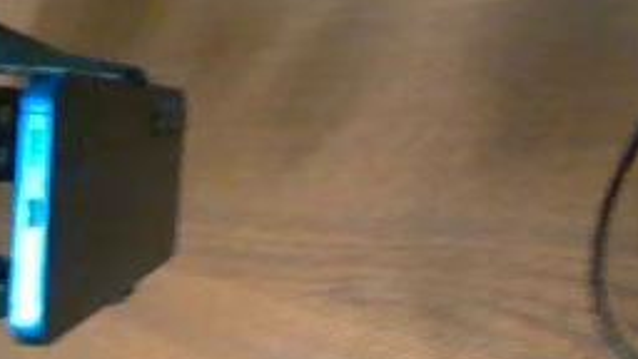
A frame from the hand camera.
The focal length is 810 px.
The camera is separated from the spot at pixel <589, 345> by 31.3 centimeters.
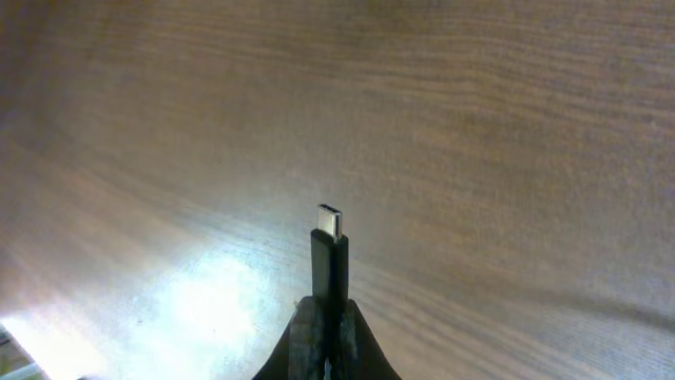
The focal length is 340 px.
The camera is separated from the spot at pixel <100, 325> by 46.8 centimeters.
